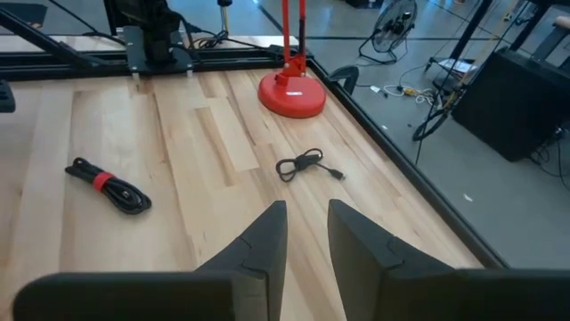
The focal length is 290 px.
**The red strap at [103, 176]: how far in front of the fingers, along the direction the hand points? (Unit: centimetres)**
about 24.9 centimetres

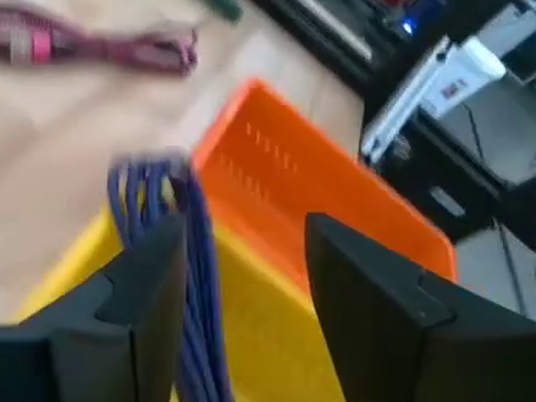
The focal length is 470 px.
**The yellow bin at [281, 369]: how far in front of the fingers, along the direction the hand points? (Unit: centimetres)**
about 5.0 centimetres

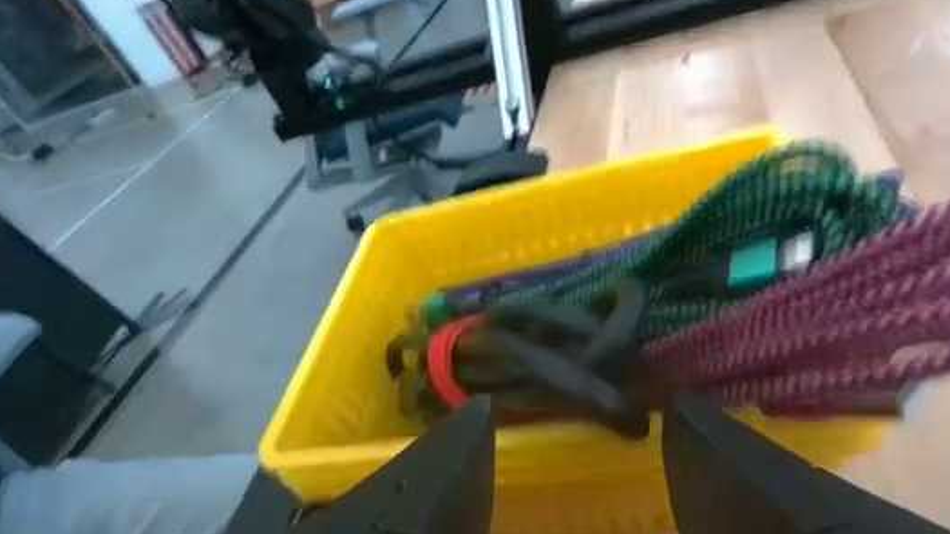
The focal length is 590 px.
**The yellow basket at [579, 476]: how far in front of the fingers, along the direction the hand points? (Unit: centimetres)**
about 2.0 centimetres

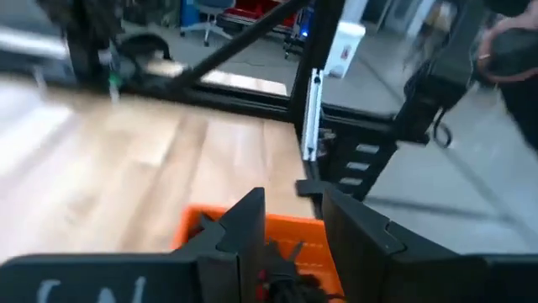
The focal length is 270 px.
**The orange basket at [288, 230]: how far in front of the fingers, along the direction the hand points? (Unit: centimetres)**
about 9.6 centimetres

